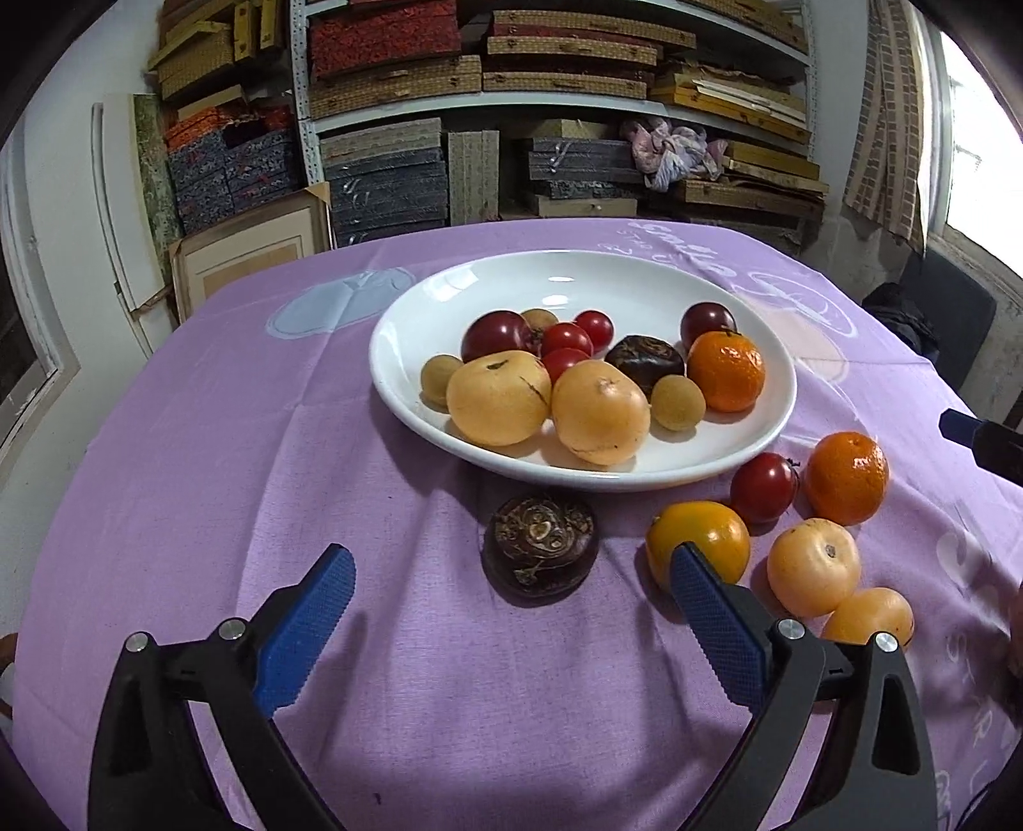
Is the pale yellow round fruit near (499, 396)'s width under 77 mm? -> Yes.
Which sits in front relative to the camera, the white oval plate or the orange near (726, 362)? -> The orange.
What distance is there between the red tomato near (562, 335) and the orange near (726, 362) (millimetres)? -> 90 mm.
closer to camera: the pale yellow round fruit near (499, 396) or the red tomato near (562, 335)? -> The pale yellow round fruit.
